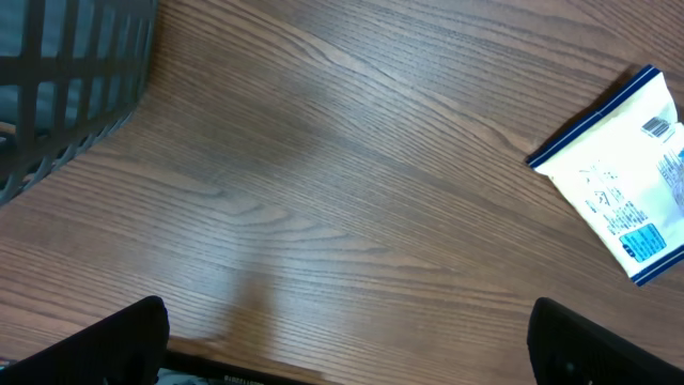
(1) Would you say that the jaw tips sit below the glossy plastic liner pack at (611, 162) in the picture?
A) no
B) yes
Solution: B
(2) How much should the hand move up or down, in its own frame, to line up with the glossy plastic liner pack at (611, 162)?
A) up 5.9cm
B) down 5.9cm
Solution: B
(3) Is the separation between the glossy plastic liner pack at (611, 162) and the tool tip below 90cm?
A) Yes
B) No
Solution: A
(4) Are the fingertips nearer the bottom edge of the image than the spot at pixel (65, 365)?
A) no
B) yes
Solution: A
